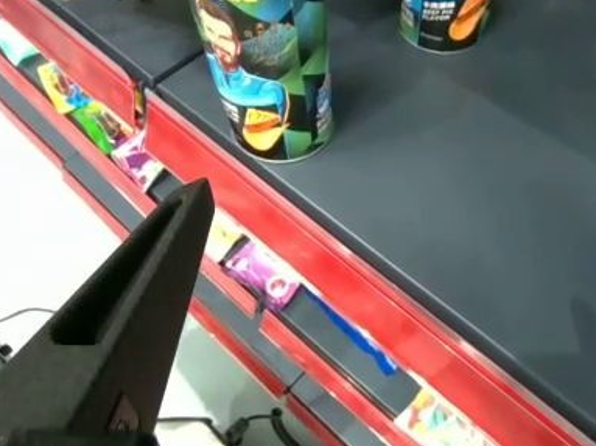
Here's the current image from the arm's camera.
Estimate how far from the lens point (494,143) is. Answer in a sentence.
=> Point (494,143) appears at a camera distance of 306 mm.
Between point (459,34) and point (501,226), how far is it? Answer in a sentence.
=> A straight line from point (501,226) to point (459,34) would be 144 mm long.
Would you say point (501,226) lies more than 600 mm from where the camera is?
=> no
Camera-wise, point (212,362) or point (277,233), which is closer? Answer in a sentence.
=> Between point (212,362) and point (277,233), the one more in the foreground is point (277,233).
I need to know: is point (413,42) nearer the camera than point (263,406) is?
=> yes
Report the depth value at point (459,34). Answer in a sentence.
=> The depth of point (459,34) is 337 mm.
